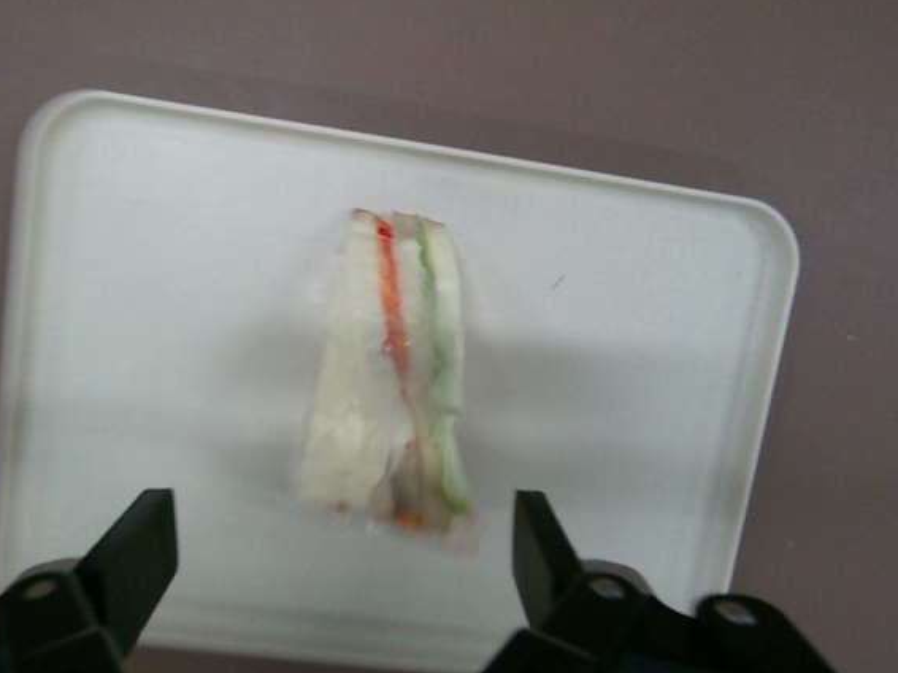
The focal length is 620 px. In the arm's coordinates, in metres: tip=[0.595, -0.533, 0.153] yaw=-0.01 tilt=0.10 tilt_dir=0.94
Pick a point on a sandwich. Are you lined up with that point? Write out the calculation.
Sandwich: at (394, 383)
Going straight down, the gripper lands at: (351, 387)
Offset right in the picture ≈ 0.021 m
Offset up in the picture ≈ 0.001 m
Picture right, in the arm's axes = (cos(yaw), sin(yaw)) = (cos(-0.01), sin(-0.01)) = (1.000, -0.010)
Picture up, in the arm's axes = (-sin(yaw), cos(yaw)) = (0.010, 1.000)
Move = offset right * picture right + offset up * picture up = 0.021 * (1.000, -0.010) + 0.001 * (0.010, 1.000) = (0.021, 0.001) m
Goal = tip + move = (0.595, -0.533) + (0.021, 0.001) = (0.616, -0.532) m
Length of the move = sqrt(0.021^2 + 0.001^2) = 0.021 m
Lined up (within 0.02 m)? 0.021 >= 0.02, so no
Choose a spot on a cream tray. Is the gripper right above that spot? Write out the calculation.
Cream tray: at (170, 315)
Going straight down, the gripper lands at: (351, 387)
Offset right in the picture ≈ -0.086 m
Offset up in the picture ≈ 0.038 m
Picture right, in the arm's axes = (cos(yaw), sin(yaw)) = (cos(-0.01), sin(-0.01)) = (1.000, -0.010)
Picture up, in the arm's axes = (-sin(yaw), cos(yaw)) = (0.010, 1.000)
Move = offset right * picture right + offset up * picture up = -0.086 * (1.000, -0.010) + 0.038 * (0.010, 1.000) = (-0.086, 0.039) m
Goal = tip + move = (0.595, -0.533) + (-0.086, 0.039) = (0.509, -0.494) m
Length of the move = sqrt((-0.086)^2 + 0.039^2) = 0.094 m
Lined up (within 0.02 m)? 0.094 >= 0.02, so no
